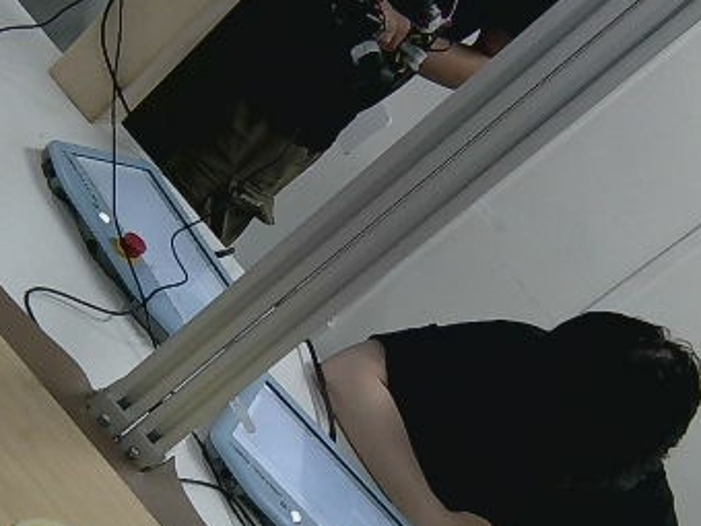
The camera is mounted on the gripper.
If you measured straight from the point at [151, 246] to the point at [477, 188] with a ruler, what would you get? Report lengths in meters.
0.62
If you measured straight from the point at [180, 407] to the point at [510, 353] with a ruler, what would you get? Report lengths in meters.
0.73
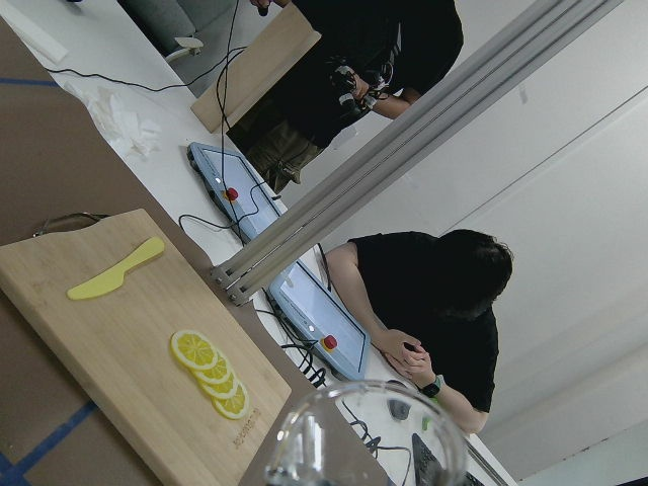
If you measured straight from the point at [584, 167] to the point at [560, 165] with a ruler, what would you get? Report lengths in meters.
0.11
If you measured straight from the point at [98, 354] to the point at [117, 227] with a ruler, what would you get? Report lengths in meters.
0.19
